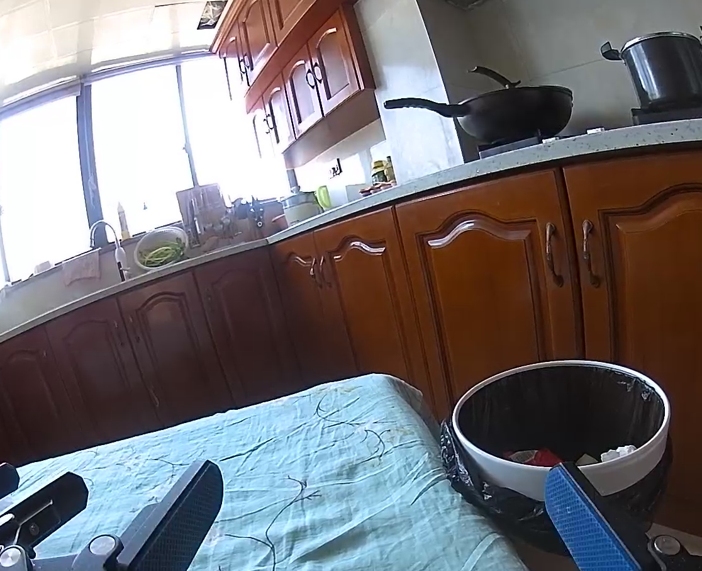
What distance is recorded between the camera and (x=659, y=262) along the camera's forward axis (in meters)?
0.45

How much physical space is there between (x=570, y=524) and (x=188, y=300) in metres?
1.65

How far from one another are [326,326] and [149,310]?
752mm

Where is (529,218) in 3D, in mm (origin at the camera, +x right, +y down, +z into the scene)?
(314, -129, 639)

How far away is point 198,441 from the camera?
0.47 meters

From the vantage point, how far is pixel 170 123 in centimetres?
215.9

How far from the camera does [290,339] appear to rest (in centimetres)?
175.9

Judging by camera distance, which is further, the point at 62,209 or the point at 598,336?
the point at 62,209

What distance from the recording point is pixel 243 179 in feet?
7.63

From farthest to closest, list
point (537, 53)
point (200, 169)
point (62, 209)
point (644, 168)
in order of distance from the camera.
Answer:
point (200, 169) → point (62, 209) → point (537, 53) → point (644, 168)

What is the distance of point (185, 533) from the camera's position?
77 millimetres

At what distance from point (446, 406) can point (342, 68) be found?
1.32 metres

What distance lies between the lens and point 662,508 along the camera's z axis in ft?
1.53

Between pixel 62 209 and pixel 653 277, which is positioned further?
pixel 62 209

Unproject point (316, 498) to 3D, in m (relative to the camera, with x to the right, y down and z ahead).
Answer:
(-0.032, 0.181, 0.296)

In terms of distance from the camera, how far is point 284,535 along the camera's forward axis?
0.25 meters

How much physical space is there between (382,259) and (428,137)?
473 mm
